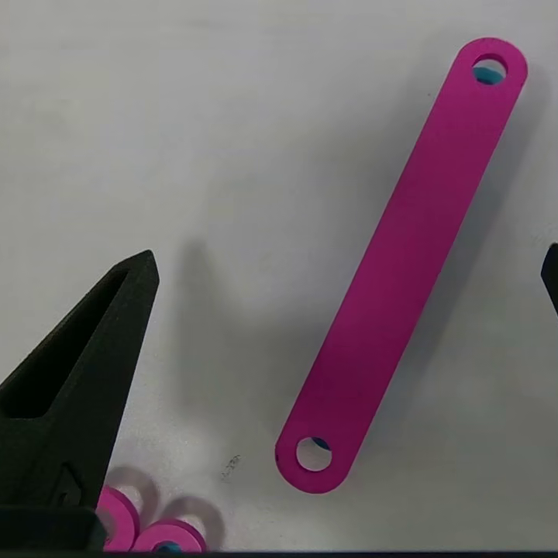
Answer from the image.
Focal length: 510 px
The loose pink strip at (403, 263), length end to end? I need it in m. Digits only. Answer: 0.130
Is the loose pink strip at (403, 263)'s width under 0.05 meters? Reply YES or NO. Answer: YES
